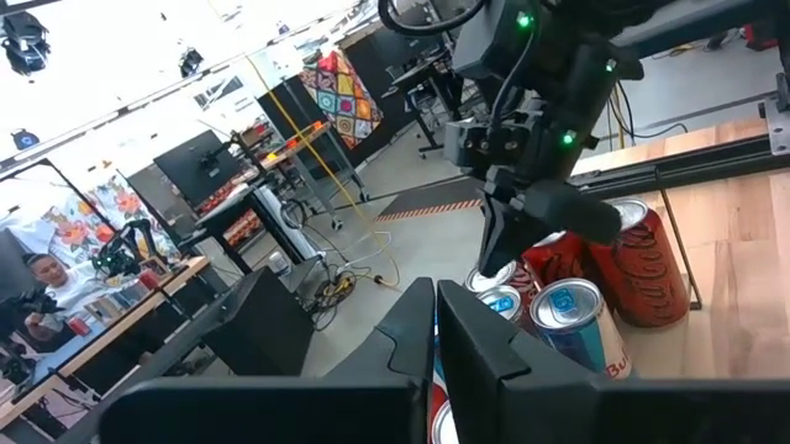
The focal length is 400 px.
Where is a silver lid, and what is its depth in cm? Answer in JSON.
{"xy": [569, 302], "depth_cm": 29.4}
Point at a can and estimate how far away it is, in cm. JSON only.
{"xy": [637, 264], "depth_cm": 35.3}
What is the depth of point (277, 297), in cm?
258.6
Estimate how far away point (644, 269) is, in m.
0.353
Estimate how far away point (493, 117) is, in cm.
29.4
